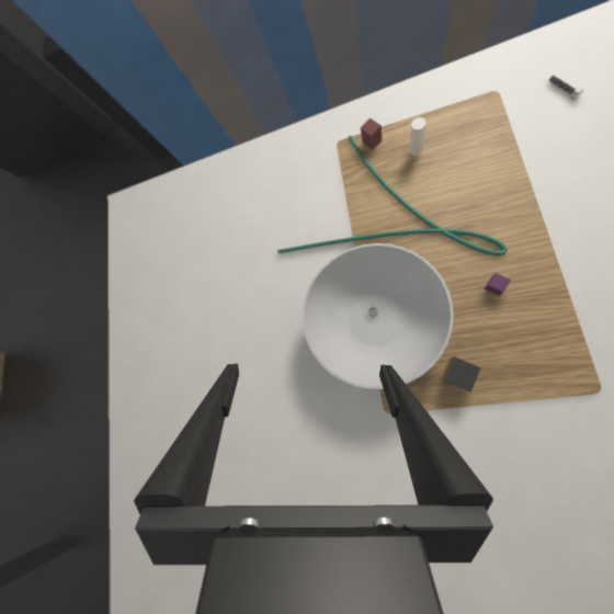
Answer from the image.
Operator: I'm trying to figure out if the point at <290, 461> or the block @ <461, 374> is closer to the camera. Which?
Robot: the block @ <461, 374>
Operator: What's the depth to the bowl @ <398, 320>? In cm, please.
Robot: roughly 43 centimetres
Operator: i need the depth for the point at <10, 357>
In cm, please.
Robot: roughly 183 centimetres
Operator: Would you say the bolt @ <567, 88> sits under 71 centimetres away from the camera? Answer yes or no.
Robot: yes
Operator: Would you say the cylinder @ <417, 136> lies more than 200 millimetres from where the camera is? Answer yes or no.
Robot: yes
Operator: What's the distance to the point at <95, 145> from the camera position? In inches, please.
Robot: roughly 79 inches
